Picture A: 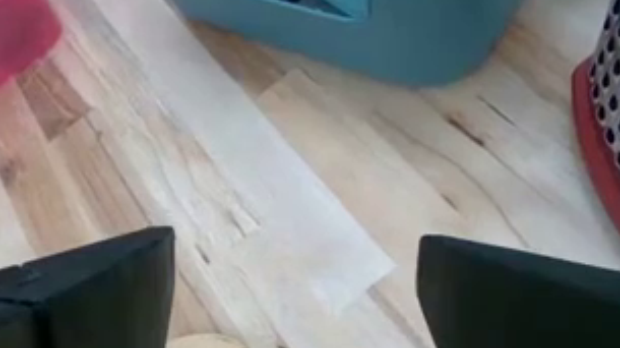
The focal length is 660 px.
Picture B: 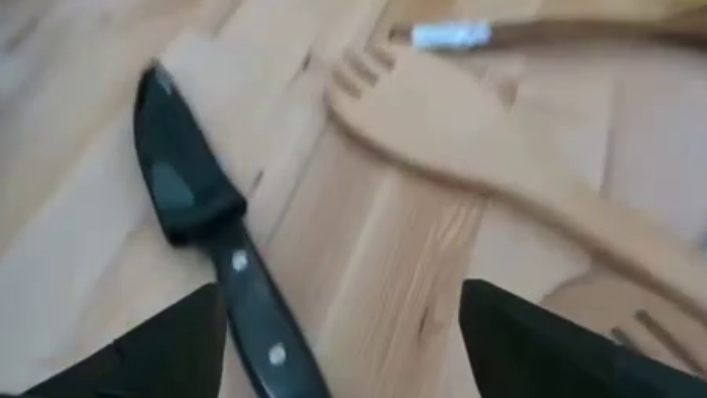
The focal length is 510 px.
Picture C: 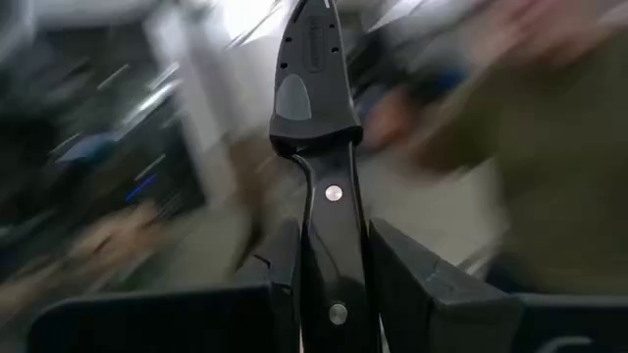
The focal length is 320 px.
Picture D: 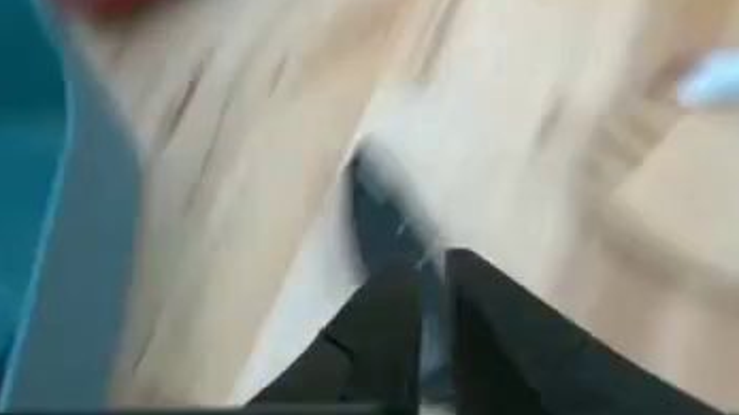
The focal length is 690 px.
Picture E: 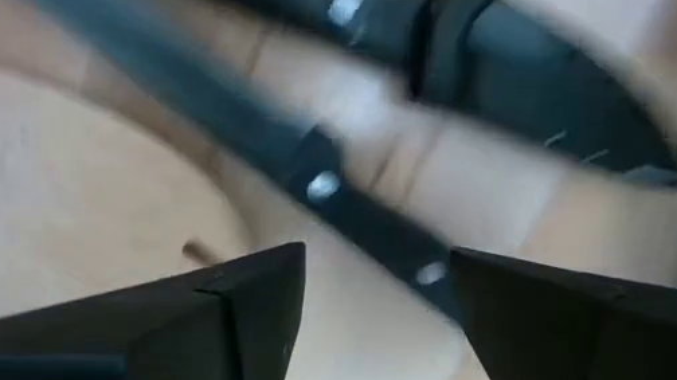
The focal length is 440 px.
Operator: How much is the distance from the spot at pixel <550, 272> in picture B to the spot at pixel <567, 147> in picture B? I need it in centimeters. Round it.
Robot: 7 cm
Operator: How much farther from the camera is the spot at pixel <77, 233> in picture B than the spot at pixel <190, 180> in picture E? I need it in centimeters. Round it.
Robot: 9 cm
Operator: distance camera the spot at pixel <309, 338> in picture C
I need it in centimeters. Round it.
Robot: 8 cm
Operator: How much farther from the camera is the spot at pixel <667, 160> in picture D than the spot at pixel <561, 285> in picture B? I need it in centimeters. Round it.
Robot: 5 cm
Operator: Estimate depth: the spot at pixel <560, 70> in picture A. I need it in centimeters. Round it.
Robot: 38 cm
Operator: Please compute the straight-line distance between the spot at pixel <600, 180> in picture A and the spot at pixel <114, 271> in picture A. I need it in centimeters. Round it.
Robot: 30 cm
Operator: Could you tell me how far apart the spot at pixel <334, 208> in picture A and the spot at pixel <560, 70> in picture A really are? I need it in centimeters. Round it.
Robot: 15 cm
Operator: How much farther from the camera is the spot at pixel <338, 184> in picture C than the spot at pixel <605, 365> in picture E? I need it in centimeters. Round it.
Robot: 5 cm
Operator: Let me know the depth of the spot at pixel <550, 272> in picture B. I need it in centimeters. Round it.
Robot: 20 cm
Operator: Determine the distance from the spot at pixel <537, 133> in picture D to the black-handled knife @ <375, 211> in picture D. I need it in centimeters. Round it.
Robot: 7 cm
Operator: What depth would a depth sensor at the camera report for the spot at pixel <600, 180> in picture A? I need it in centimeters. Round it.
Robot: 33 cm
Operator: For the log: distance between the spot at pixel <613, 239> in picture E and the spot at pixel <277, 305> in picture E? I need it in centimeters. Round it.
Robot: 12 cm
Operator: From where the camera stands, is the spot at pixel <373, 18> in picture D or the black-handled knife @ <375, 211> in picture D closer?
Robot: the black-handled knife @ <375, 211> in picture D
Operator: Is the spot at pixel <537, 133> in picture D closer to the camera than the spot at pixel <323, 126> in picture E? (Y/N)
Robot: N
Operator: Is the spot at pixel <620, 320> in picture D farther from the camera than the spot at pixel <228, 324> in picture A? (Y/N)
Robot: N
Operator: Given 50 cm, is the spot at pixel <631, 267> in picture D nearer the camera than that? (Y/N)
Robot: Y
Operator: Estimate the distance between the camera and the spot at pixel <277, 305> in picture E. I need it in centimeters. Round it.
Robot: 8 cm
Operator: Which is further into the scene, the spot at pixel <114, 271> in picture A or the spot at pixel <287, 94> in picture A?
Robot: the spot at pixel <287, 94> in picture A
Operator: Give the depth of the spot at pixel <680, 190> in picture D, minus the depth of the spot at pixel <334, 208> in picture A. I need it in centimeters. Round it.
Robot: -14 cm
